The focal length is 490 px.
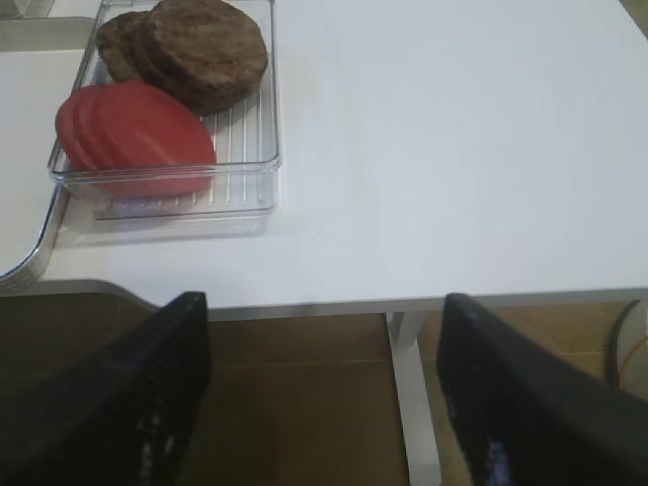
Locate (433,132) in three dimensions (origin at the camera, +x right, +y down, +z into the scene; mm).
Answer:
(84, -75, 388)

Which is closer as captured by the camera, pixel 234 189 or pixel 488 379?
pixel 488 379

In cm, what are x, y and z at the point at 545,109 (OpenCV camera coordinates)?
(17.7, -9.5, 40.3)

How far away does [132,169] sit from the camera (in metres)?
0.296

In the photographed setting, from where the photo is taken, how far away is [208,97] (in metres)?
0.361

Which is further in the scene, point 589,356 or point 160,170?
point 589,356

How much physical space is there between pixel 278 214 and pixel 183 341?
0.240 metres

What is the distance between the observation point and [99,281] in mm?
308

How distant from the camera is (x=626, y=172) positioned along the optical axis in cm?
36.4

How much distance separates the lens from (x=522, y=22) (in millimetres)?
475

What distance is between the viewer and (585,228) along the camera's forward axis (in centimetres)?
33.5

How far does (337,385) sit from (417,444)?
0.196 m

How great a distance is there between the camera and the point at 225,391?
1.045m

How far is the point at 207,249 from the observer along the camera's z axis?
1.054ft

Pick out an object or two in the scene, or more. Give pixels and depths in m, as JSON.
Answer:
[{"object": "box", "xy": [254, 163], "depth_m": 0.312}]

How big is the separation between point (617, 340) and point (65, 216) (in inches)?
45.25

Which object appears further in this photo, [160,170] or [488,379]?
[160,170]

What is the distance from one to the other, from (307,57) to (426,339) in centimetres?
81.9
